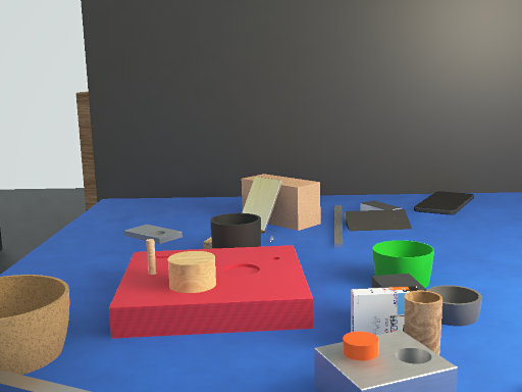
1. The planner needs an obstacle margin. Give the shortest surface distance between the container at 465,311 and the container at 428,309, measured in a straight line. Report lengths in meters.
0.06
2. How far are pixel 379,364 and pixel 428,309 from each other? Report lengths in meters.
0.09
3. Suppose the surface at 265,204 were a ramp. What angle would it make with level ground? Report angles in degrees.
60
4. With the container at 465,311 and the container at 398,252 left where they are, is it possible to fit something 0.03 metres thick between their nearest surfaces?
Yes
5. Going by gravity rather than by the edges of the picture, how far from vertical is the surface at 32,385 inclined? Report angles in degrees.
89
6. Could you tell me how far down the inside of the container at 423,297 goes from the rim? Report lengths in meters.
0.05
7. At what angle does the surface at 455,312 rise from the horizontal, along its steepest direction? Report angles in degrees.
85
